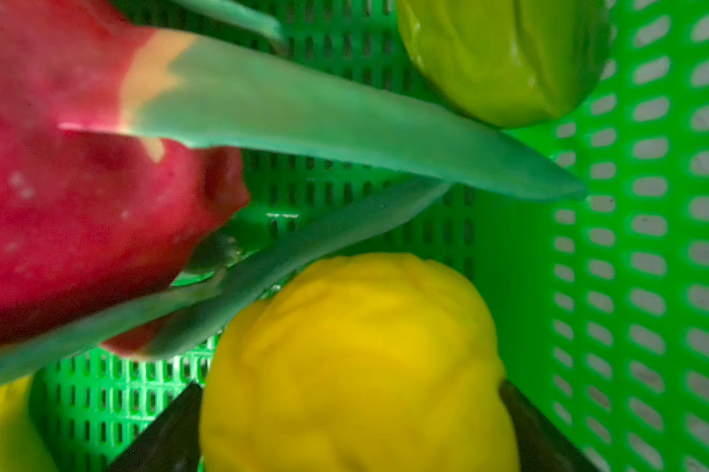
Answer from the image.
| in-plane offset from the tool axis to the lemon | 0.2 cm to the right / 3.0 cm up. |
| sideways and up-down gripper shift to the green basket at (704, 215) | 6.2 cm to the right / 5.8 cm up. |
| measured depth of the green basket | 6.0 cm. |
